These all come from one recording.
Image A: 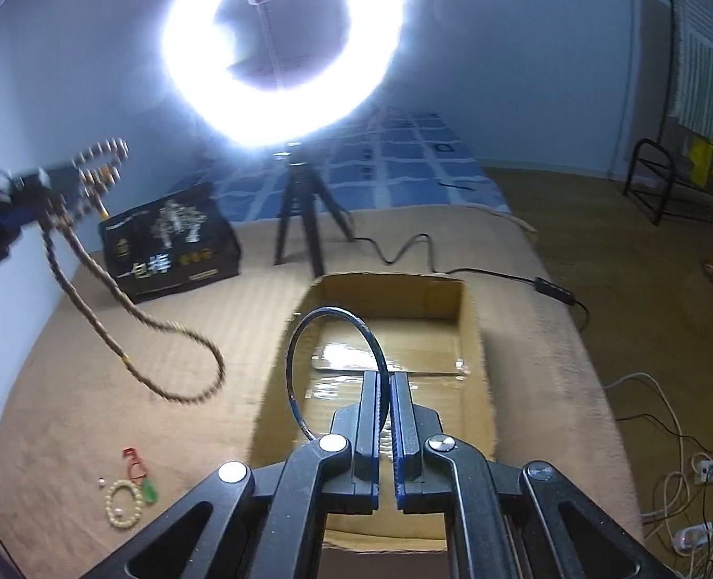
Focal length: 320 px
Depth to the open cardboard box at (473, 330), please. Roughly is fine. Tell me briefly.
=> I'd say 11 in.
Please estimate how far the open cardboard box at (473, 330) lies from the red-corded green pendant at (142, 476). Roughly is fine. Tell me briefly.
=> About 15 in, straight-line.
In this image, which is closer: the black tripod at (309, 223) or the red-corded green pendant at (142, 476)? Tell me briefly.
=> The red-corded green pendant is nearer the lens.
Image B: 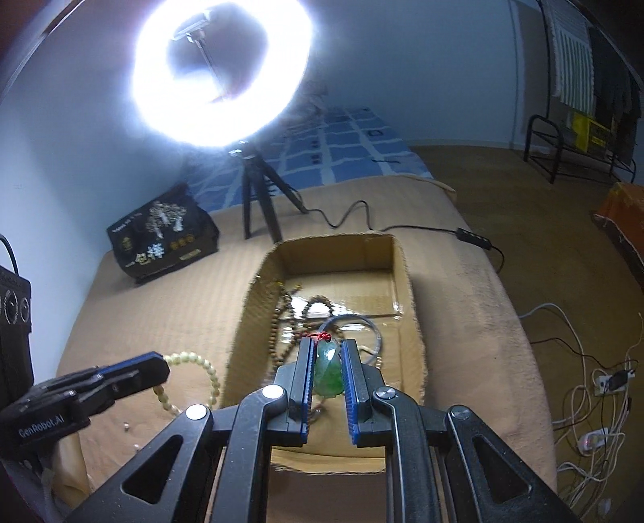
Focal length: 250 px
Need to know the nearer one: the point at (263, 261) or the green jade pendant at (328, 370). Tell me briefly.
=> The green jade pendant at (328, 370).
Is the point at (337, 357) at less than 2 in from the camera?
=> No
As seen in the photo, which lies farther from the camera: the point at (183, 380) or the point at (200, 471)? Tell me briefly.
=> The point at (183, 380) is further.
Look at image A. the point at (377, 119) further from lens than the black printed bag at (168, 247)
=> Yes
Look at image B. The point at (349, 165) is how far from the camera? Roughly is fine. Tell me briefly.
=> It's 25 in away.
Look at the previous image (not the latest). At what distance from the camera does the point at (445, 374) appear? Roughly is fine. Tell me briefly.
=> Looks like 12 in.
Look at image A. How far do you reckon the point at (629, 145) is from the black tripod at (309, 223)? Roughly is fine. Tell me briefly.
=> Approximately 84 in.
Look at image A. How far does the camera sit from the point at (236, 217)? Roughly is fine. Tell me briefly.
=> Maybe 27 in.
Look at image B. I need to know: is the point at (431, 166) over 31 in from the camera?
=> Yes
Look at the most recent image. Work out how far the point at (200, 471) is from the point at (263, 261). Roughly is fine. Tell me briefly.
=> 11 in or so.
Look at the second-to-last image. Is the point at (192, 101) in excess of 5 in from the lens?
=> Yes
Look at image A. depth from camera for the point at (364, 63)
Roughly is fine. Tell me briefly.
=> 11 in from the camera.
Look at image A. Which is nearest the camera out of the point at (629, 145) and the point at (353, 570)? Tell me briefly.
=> That's the point at (353, 570).
